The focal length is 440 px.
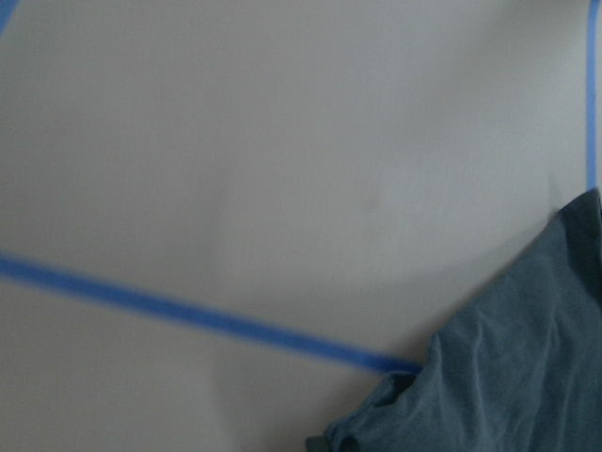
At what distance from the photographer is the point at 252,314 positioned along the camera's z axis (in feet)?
0.735

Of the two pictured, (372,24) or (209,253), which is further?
(372,24)

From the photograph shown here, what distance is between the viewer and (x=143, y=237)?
0.712ft

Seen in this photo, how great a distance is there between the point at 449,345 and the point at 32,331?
0.701ft

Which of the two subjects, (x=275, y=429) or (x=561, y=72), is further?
(x=561, y=72)

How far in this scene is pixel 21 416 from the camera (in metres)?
0.186

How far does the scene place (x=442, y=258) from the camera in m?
0.266

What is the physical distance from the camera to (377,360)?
239mm

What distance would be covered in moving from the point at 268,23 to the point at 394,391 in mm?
226

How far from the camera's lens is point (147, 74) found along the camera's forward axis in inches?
9.31

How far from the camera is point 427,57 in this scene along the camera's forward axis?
0.298 meters

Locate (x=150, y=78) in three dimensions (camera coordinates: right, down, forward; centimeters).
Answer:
(-8.2, -8.1, 23.6)

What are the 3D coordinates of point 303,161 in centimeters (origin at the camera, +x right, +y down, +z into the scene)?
(0.1, -3.9, 25.3)

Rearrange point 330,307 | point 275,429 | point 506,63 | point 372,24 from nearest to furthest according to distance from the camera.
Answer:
point 275,429
point 330,307
point 372,24
point 506,63

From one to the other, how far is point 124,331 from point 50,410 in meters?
0.043

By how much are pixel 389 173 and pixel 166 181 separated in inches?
5.12

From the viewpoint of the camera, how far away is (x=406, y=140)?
0.906 ft

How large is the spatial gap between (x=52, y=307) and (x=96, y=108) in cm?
10.1

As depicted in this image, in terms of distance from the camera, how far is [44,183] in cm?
20.9

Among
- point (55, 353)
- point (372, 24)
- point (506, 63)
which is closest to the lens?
point (55, 353)

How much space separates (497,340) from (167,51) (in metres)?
0.255

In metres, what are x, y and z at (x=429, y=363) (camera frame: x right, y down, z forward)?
(0.071, 0.076, 0.245)

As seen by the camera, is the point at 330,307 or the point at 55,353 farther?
the point at 330,307
